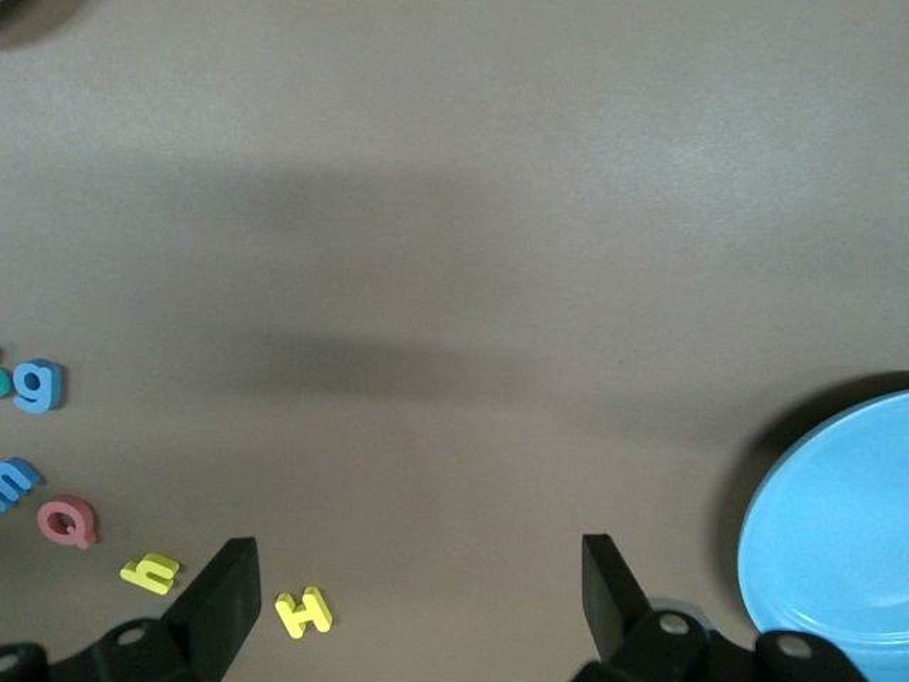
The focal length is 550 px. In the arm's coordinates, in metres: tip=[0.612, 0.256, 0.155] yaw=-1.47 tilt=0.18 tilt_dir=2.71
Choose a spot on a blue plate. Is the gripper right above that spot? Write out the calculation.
Blue plate: pixel (825, 532)
Going straight down, the gripper lands at: (461, 373)
Gap right in the image ≈ 0.215 m
Gap up in the image ≈ -0.096 m
Image right, in the arm's axes = (cos(yaw), sin(yaw)) = (cos(-1.47), sin(-1.47)) = (0.101, -0.995)
Image up, in the arm's axes = (-sin(yaw), cos(yaw)) = (0.995, 0.101)
Move = gap right × image right + gap up × image up = 0.215 × (0.101, -0.995) + (-0.096) × (0.995, 0.101) = (-0.074, -0.224) m
Goal = tip + move = (0.612, 0.256) + (-0.074, -0.224) = (0.538, 0.032) m
Distance to move = √((-0.074)² + (-0.224)²) = 0.236 m
Lined up (within 0.02 m)? 0.236 ≥ 0.02, so no
